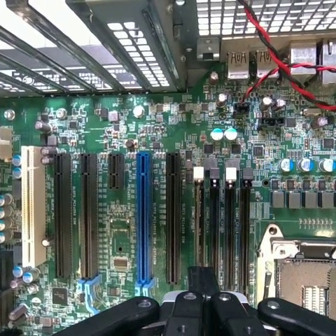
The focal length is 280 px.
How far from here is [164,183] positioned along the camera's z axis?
19.7 cm

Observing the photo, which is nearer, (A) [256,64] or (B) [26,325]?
(A) [256,64]

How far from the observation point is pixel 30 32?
11.4 centimetres

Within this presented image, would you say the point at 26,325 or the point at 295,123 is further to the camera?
the point at 26,325

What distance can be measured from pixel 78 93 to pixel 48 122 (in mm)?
32

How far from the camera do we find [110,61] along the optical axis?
0.144 m

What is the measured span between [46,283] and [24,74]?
15.0cm

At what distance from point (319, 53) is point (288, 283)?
0.483 ft

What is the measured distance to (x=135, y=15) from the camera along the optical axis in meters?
0.097

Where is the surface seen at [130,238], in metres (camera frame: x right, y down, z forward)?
(-0.027, 0.051, 0.201)

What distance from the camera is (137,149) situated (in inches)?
7.86

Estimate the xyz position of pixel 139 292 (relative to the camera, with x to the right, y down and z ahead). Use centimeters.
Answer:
(-1.9, 8.4, 18.3)

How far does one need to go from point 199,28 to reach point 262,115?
7.1cm

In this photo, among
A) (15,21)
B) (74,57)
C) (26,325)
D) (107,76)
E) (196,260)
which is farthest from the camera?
(26,325)

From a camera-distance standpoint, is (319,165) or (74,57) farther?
(319,165)

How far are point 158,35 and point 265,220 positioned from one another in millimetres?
135

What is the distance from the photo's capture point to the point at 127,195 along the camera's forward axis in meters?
0.201

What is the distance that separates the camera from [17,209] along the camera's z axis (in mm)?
212

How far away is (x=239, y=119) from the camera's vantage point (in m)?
0.188

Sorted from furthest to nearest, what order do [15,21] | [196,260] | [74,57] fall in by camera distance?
[196,260] → [74,57] → [15,21]

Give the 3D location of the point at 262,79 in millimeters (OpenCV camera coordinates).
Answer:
(51, -48, 147)

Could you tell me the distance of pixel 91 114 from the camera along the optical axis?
20.4cm

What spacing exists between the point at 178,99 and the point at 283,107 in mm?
71
